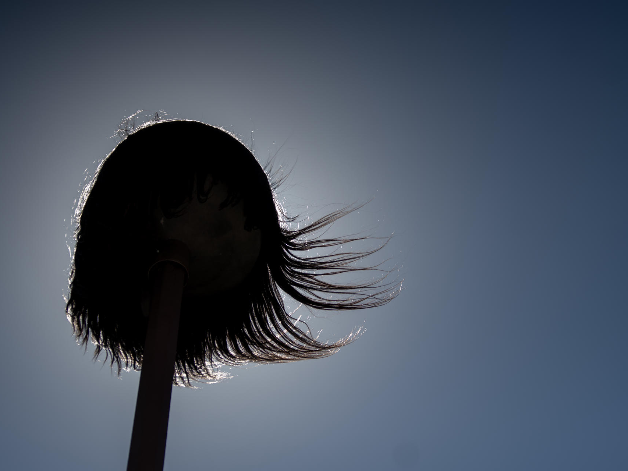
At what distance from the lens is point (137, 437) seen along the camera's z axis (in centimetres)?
209

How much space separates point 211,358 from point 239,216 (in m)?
1.55

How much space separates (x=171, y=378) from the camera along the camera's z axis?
233 cm

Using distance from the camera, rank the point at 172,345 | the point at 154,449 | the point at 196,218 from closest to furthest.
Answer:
1. the point at 154,449
2. the point at 172,345
3. the point at 196,218

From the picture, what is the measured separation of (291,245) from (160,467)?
1.90 metres

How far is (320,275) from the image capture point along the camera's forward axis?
12.5ft

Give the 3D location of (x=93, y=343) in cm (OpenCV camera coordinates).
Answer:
(-174, 85, 360)

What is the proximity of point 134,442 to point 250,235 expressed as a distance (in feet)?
4.73

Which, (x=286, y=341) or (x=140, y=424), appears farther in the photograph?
(x=286, y=341)

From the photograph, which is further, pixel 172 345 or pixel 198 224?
pixel 198 224

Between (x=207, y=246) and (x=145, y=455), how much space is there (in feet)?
4.33

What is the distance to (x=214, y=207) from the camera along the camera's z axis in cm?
297

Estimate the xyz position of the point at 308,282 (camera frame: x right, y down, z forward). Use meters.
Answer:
(-0.04, 0.39, 3.77)

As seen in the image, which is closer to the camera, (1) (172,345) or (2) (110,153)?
(1) (172,345)

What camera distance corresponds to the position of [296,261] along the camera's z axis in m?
3.66

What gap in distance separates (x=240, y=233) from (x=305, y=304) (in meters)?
1.08

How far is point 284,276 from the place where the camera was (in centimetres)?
368

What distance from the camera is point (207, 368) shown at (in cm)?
402

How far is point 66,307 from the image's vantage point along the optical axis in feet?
11.4

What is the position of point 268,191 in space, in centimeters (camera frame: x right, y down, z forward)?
(-31, -30, 313)

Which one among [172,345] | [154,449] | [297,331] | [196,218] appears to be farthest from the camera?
[297,331]

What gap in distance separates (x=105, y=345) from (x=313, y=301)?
5.54 feet

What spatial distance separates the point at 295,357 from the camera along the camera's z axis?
4.02 m
